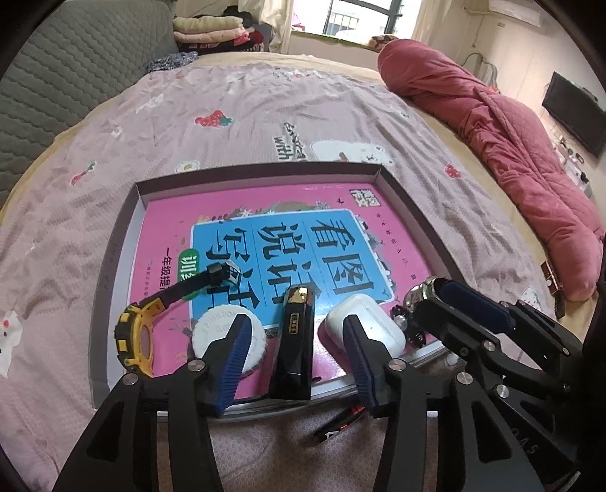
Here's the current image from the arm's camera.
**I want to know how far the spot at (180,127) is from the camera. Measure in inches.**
13.1 in

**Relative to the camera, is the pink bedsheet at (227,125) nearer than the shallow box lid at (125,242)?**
No

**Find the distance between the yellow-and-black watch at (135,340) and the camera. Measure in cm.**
10.8 cm

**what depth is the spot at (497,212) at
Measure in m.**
0.337 m

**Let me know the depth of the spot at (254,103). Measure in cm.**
41.3 cm

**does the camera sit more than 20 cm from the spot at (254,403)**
No

